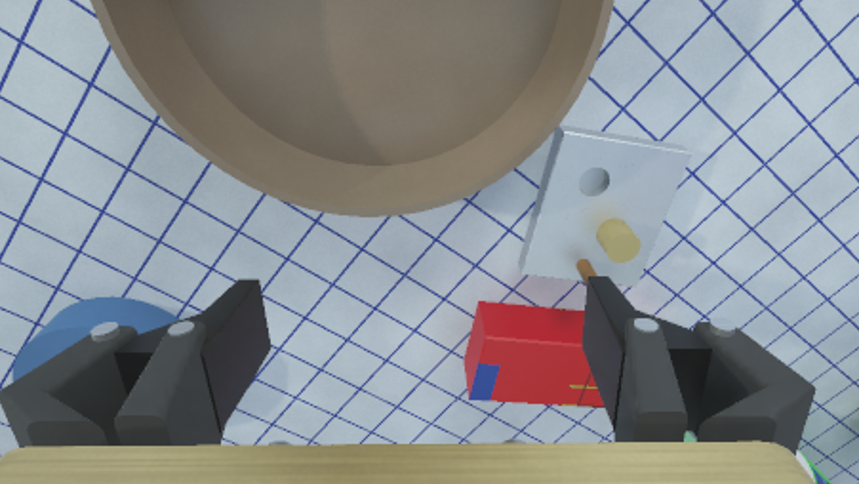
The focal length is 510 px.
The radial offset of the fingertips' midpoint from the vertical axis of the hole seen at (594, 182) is 6.7 centimeters.
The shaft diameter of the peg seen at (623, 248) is 1.3 centimeters.
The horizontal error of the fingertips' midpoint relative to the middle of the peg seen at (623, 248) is 8.0 centimeters.
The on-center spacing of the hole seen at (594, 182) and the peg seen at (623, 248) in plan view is 2.5 centimeters.
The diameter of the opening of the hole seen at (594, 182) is 1.2 centimeters.
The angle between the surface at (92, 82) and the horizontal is 0 degrees.
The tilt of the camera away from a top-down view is 30 degrees.
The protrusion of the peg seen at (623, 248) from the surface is 1.2 centimeters.
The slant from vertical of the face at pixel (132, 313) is 0 degrees.
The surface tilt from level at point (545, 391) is 0 degrees.
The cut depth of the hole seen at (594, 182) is 0.5 centimeters.
